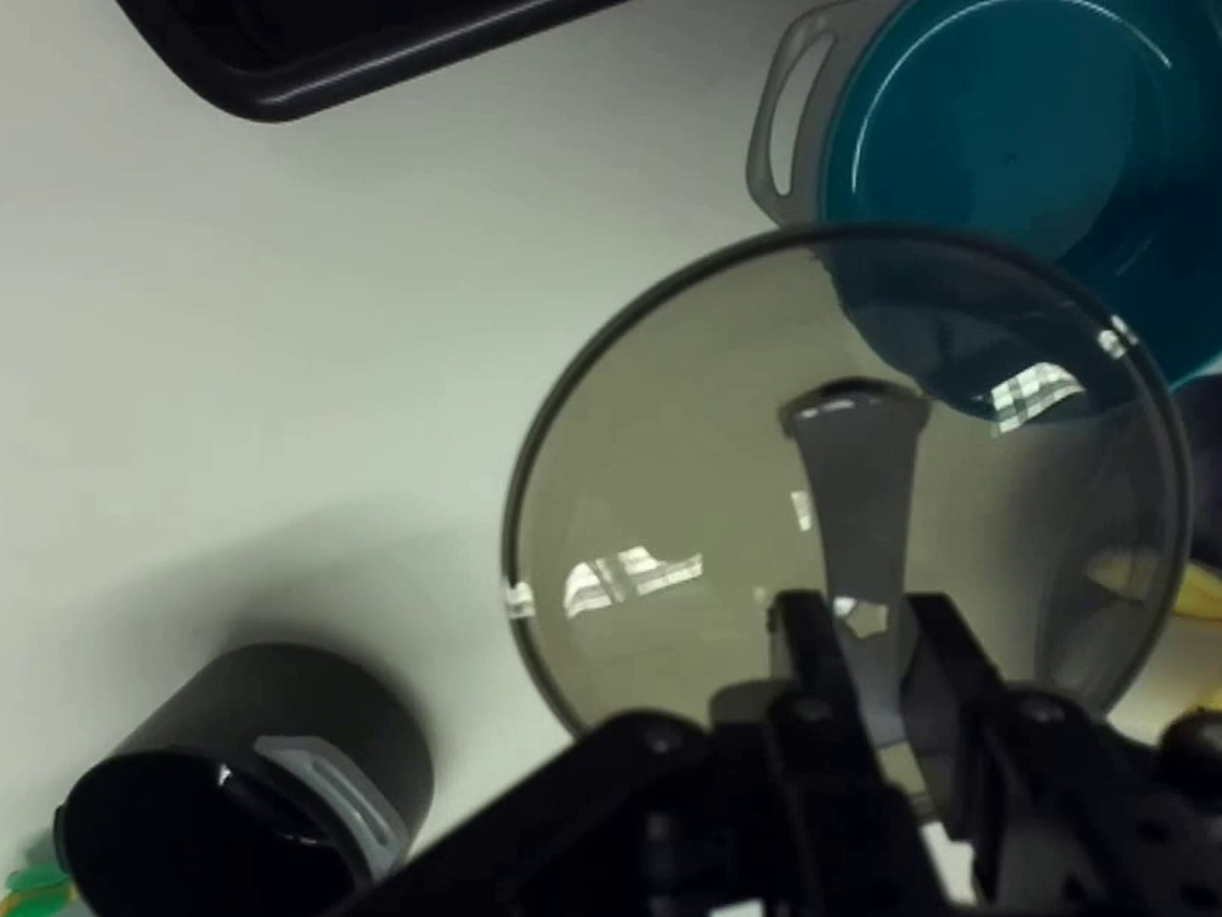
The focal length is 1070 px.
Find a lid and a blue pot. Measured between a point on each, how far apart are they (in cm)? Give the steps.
Lid: pixel (862, 421), depth ≈ 17.8 cm
Blue pot: pixel (1107, 133), depth ≈ 31.2 cm
Offset in the image plane ≈ 13.7 cm
Depth offset = 31.2 - 17.8 = 13.4 cm
Total distance = √(offset in the image plane² + depth offset²) = √(13.7² + 13.4²) = 19.2 cm
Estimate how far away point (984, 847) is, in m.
0.131
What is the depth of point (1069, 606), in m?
0.185
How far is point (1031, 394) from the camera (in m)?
0.176
